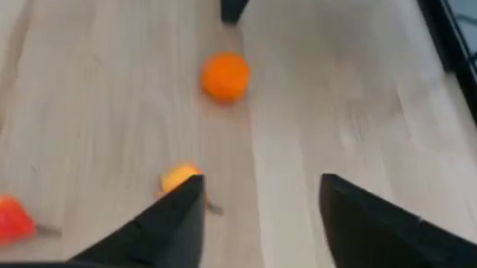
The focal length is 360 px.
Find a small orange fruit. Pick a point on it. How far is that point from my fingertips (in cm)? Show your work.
Where the fingertips would meet: pixel (260, 188), depth ≈ 10.9 cm
Small orange fruit: pixel (226, 70), depth ≈ 29.9 cm
Forward = object depth − fingertip depth = 29.9 − 10.9 = 19.0 cm
Right of the fingertips ≈ -1.0 cm
Down from the fingertips ≈ -6.5 cm
Straight-line distance = √(forward² + right² + down²) = √(19.0² + (-1.0)² + (-6.5)²) = 20.1 cm
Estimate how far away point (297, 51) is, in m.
0.378
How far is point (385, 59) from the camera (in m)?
0.426
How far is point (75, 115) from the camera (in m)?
0.265
